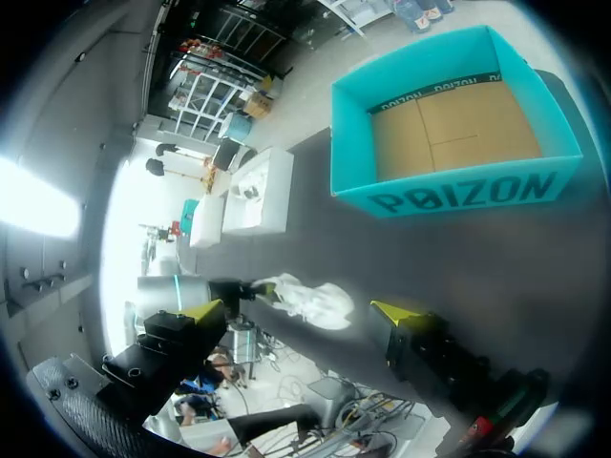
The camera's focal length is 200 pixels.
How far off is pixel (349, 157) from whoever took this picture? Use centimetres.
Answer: The camera is 36.0 cm from pixel (349, 157).
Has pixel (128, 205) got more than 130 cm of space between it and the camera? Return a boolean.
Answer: True
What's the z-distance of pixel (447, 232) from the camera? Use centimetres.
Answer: Close to 29.0 cm.
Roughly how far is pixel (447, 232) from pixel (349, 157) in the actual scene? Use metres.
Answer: Looks like 0.231 m.
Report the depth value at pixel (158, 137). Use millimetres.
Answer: Depth: 3663 mm.
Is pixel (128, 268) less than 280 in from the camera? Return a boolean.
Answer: True
